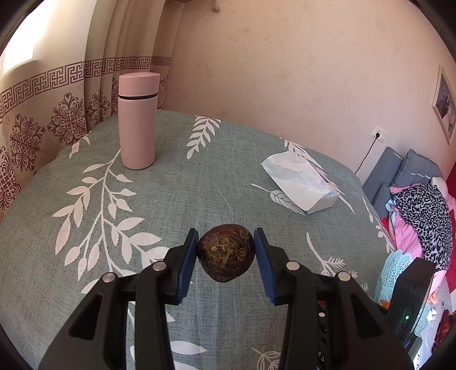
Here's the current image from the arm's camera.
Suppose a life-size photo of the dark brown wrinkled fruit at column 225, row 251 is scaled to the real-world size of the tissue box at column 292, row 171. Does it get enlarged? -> yes
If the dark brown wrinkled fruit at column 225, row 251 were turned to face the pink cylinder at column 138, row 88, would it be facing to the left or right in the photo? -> left
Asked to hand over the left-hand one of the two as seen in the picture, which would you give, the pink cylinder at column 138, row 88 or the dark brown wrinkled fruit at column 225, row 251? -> the pink cylinder
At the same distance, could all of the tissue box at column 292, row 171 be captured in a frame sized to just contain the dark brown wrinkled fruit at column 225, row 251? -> no
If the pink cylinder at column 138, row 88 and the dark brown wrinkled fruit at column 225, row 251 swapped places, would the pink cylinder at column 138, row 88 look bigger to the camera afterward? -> yes
